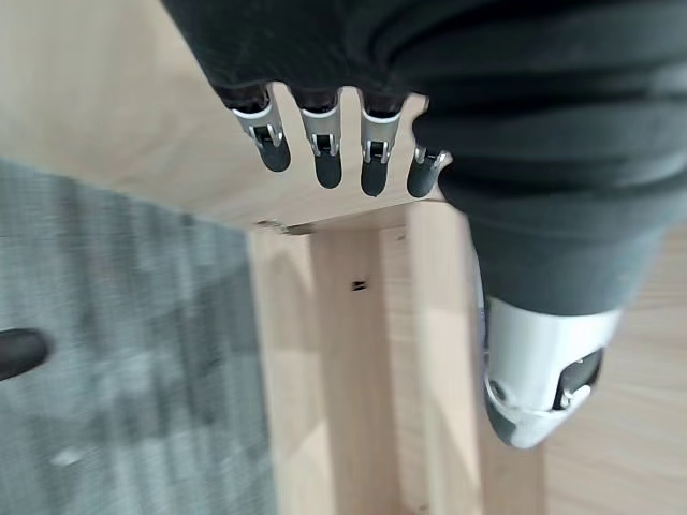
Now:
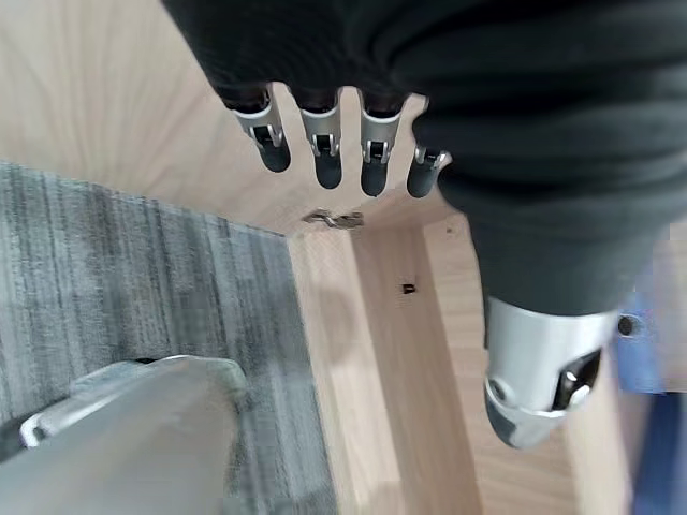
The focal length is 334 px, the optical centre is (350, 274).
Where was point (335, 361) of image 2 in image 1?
[282, 343]
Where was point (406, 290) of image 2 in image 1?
[356, 286]
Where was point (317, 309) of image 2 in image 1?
[268, 299]
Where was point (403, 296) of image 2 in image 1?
[352, 292]
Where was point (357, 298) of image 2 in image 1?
[309, 291]
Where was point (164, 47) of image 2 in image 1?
[120, 110]
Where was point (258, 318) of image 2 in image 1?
[214, 300]
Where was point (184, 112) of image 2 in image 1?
[142, 146]
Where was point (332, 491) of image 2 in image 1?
[266, 449]
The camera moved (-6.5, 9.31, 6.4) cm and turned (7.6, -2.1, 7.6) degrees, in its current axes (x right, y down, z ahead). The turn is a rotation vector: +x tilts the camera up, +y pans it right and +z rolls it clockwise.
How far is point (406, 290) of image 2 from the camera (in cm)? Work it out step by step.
In image 1: (356, 286)
Lens distortion: small
Corrected for the turn = (356, 286) rotated by (-7.6, 2.1, -7.6) degrees = (373, 329)
Shift in y = 329 - 290 = 39 px
Pixels from centre = 329 - 274 = 55 px
Depth = (focal length × move down - pixels from centre × move ahead) / shift = (334 × 9.31 - 55 × 6.4) / 39 = (3109.54 - 352) / 39 = 2757.54 / 39 = 70.7 cm
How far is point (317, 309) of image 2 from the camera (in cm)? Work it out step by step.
In image 1: (268, 299)
Lens distortion: small
Corrected for the turn = (268, 299) rotated by (-7.6, 2.1, -7.6) degrees = (286, 354)
Shift in y = 354 - 309 = 45 px
Pixels from centre = 354 - 274 = 80 px
Depth = (focal length × move down - pixels from centre × move ahead) / shift = (334 × 9.31 - 80 × 6.4) / 45 = (3109.54 - 512) / 45 = 2597.54 / 45 = 57.7 cm
